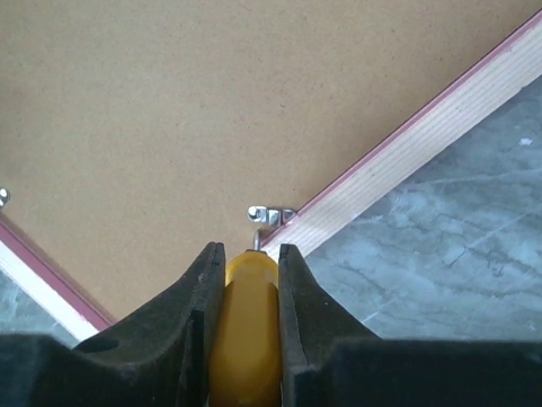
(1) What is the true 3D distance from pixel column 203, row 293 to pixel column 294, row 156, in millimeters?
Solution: 115
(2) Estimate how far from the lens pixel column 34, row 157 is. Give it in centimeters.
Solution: 23.4
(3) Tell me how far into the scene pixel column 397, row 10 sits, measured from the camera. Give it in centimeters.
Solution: 17.8
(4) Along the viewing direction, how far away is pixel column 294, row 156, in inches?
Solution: 8.1
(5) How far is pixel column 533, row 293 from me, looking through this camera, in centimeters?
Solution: 21.8
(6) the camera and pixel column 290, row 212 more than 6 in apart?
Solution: Yes.
